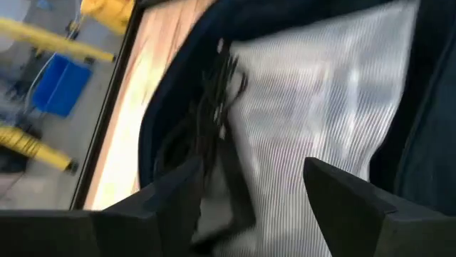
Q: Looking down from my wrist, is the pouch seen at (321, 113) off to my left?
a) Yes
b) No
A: b
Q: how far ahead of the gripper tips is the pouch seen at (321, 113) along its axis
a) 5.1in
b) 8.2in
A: a
